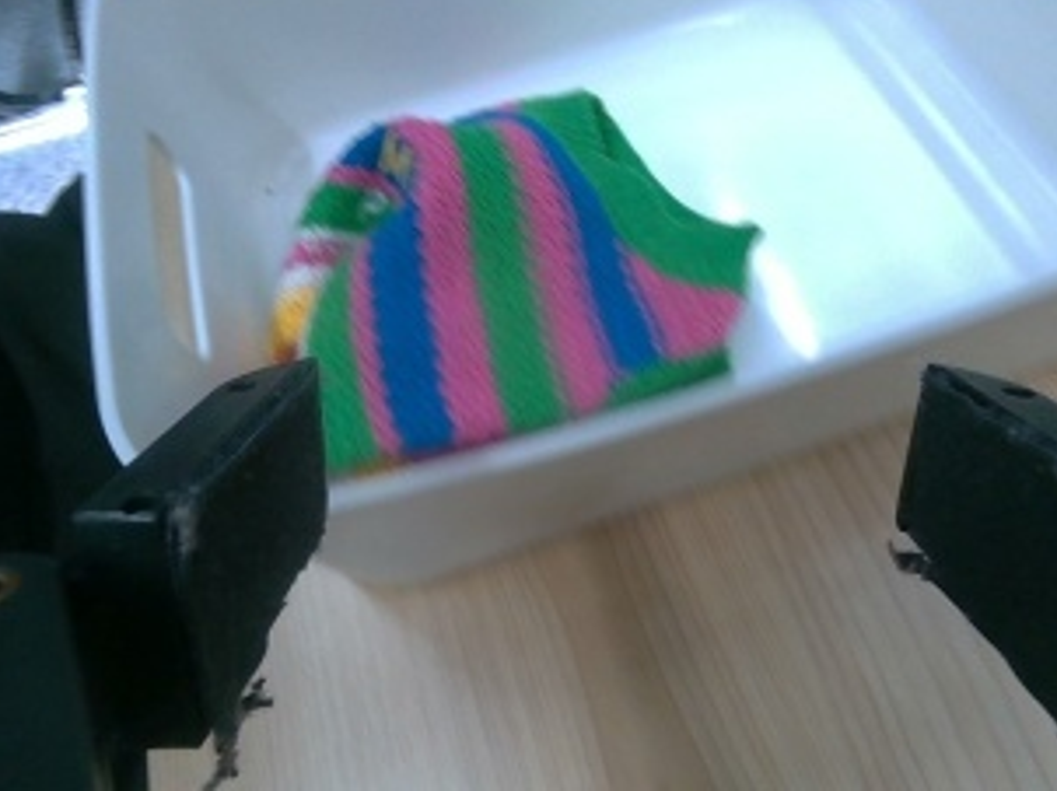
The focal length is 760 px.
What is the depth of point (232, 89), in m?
0.252
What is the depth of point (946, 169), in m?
0.256
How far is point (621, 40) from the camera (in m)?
0.298
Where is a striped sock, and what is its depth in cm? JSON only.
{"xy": [498, 281], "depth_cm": 20.9}
